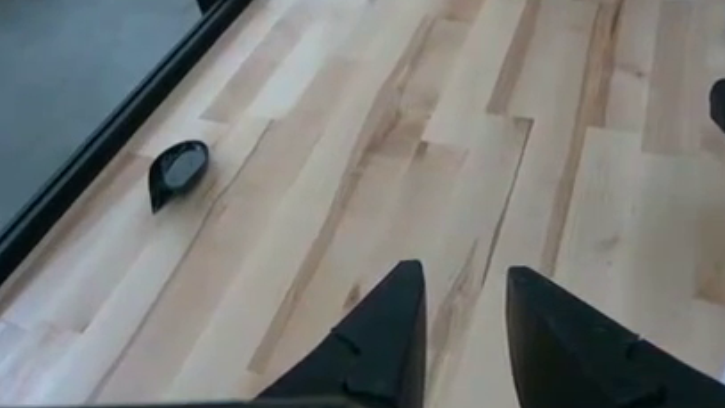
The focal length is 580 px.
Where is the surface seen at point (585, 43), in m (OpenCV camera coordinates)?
(0.210, -0.151, 0.521)

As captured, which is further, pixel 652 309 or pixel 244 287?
pixel 244 287

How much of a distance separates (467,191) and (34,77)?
2377mm

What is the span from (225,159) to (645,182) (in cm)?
34.7

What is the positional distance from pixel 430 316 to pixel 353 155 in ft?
0.542

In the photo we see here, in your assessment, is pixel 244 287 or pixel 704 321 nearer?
pixel 704 321

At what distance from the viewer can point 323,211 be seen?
0.456 metres

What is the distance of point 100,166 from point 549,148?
393mm

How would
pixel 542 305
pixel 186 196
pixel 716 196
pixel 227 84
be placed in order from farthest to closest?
pixel 227 84 → pixel 186 196 → pixel 716 196 → pixel 542 305

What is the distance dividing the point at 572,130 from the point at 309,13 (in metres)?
0.333

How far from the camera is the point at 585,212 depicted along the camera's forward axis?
15.90 inches

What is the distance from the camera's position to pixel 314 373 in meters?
0.067

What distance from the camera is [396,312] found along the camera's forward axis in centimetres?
8.4

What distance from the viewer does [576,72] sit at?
1.636 feet

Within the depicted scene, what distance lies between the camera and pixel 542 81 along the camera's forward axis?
50.1 cm

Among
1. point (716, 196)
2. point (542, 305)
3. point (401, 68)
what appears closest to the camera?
point (542, 305)

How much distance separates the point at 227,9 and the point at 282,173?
0.885 feet

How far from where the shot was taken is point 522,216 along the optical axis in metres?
0.413

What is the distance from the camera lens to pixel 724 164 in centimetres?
40.4

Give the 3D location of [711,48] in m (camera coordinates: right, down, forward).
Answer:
(0.312, -0.139, 0.482)

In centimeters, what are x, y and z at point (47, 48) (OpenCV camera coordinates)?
(-128.1, -63.6, 246.1)

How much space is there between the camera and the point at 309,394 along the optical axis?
0.204ft
